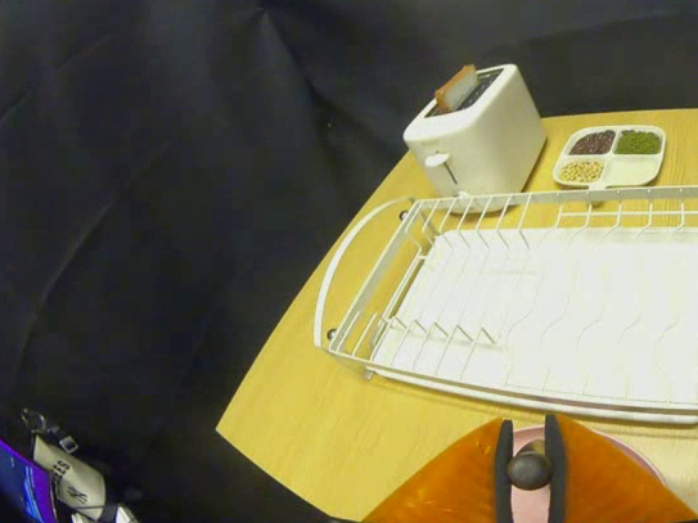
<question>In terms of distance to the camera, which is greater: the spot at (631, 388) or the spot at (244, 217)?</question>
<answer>The spot at (244, 217)</answer>
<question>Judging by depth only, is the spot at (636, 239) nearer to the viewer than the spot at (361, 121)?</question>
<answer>Yes</answer>
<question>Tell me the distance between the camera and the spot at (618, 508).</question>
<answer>Roughly 2.5 inches</answer>
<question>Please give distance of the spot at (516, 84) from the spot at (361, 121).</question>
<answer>Roughly 22.5 inches</answer>
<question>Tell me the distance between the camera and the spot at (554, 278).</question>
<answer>Roughly 16.1 inches</answer>
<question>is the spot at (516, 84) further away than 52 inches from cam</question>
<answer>No</answer>
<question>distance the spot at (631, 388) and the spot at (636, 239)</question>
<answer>Roughly 8.0 inches</answer>
